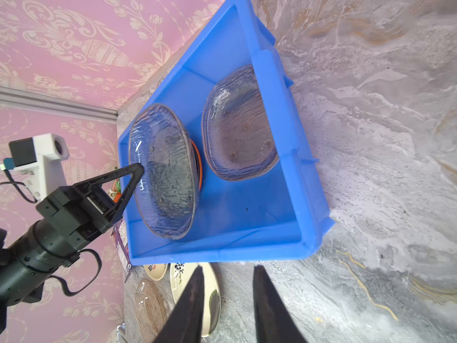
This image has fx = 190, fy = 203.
<question>Looking at this photo, which direction (right or left) should the gripper shift to avoid the blue plastic bin near (263, 217)?</question>
<answer>left</answer>
<question>Right or left — which way should the gripper go to back away from the cream floral plate near (181, 270)?</question>
<answer>right</answer>
<question>Measured from the camera, is the cream floral plate near (181, 270) closer or farther than the blue plastic bin near (263, 217)?</question>
<answer>farther</answer>
<question>Toward the blue plastic bin near (263, 217), does the cream floral plate near (181, 270) need to move up or down in the image?</question>
<answer>up</answer>
